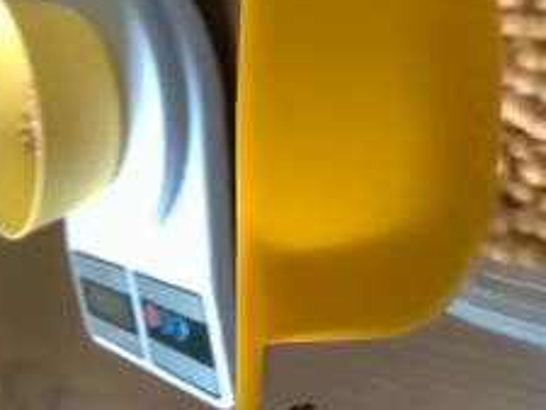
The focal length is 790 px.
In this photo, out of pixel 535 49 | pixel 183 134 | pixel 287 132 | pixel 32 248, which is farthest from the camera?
pixel 32 248

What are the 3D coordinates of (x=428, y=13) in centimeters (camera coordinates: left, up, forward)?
(-2.0, 2.4, 10.2)

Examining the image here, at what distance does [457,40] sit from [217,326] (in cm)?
27.5

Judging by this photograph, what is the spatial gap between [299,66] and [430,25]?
0.019 m

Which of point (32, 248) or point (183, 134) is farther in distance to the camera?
point (32, 248)

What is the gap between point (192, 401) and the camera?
0.427 metres

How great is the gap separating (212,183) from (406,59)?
25.4 cm

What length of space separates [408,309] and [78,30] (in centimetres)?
28.4

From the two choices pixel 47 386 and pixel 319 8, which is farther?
pixel 47 386

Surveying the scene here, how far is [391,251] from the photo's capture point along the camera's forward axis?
10.2cm

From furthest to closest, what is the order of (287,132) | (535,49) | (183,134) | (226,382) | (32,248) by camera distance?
(32,248) > (226,382) > (183,134) > (535,49) > (287,132)

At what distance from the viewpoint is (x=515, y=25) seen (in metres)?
0.186

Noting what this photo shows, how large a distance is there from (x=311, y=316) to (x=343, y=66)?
0.103ft

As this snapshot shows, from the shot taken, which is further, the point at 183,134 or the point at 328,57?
the point at 183,134

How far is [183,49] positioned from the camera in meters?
0.341

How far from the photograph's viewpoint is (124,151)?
1.192ft

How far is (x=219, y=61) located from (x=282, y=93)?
270 mm

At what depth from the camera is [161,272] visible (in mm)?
390

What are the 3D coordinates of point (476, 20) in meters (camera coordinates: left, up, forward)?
(-0.026, 0.024, 0.105)

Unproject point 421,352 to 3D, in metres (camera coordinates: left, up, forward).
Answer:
(-0.054, -0.055, 0.293)

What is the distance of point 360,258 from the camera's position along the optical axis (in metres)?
0.101

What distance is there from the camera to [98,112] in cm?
34.6

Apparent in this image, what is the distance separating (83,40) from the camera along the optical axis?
1.145 feet
